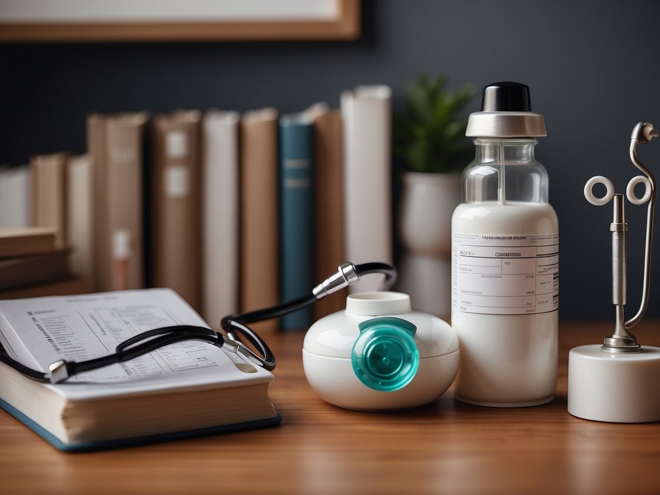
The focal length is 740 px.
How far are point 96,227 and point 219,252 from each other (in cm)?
17

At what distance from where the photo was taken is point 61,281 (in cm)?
90

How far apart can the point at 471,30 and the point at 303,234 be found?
0.41m

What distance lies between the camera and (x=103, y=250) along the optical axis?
100 cm

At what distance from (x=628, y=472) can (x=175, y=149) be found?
70cm

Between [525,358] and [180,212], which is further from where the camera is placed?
[180,212]

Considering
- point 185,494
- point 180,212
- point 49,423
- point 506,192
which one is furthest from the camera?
point 180,212

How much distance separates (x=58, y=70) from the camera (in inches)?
44.7

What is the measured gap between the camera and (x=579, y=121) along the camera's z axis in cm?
111

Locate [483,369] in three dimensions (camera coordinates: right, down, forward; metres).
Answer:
(0.13, 0.10, 0.60)

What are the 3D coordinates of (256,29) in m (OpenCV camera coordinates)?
(-0.11, -0.32, 1.09)

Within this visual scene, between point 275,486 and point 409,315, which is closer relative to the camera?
point 275,486

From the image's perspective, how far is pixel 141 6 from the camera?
109 cm

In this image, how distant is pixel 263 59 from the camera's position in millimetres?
1124

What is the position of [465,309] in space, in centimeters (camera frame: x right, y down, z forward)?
(11, 5, 60)

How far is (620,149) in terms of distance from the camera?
1.10m

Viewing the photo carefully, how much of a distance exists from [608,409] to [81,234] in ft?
2.38

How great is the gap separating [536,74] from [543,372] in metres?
0.63

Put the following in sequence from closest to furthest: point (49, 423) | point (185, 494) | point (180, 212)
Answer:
point (185, 494)
point (49, 423)
point (180, 212)

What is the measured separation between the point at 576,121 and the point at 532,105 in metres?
0.07

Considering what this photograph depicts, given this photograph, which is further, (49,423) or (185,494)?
(49,423)

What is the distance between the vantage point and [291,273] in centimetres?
99

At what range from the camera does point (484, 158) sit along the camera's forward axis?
63 centimetres
